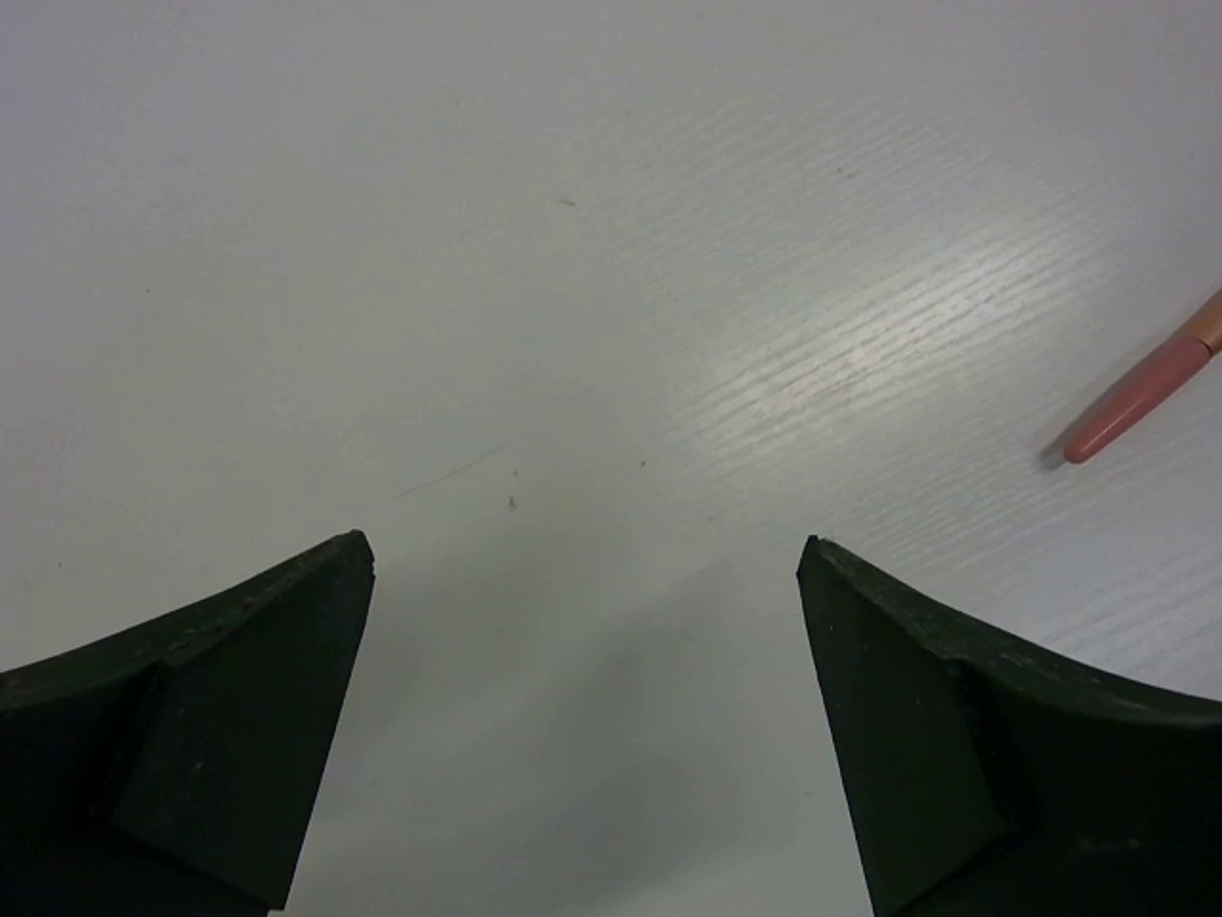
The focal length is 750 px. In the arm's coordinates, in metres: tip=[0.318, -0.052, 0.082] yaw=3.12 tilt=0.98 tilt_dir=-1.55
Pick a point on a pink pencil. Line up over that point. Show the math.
Pink pencil: at (1142, 405)
Going straight down, the gripper lands at: (611, 549)
Error right in the image ≈ 0.153 m
Error up in the image ≈ 0.039 m
Image right, in the arm's axes = (cos(yaw), sin(yaw)) = (cos(3.12), sin(3.12)) = (-1.000, 0.022)
Image up, in the arm's axes = (-sin(yaw), cos(yaw)) = (-0.022, -1.000)
Move = error right * image right + error up * image up = 0.153 * (-1.000, 0.022) + 0.039 * (-0.022, -1.000) = (-0.154, -0.036) m
Goal = tip + move = (0.318, -0.052) + (-0.154, -0.036) = (0.164, -0.088) m
Length of the move = sqrt((-0.154)^2 + (-0.036)^2) = 0.158 m
Lined up before the move (within 0.02 m)? 0.158 >= 0.02, so no
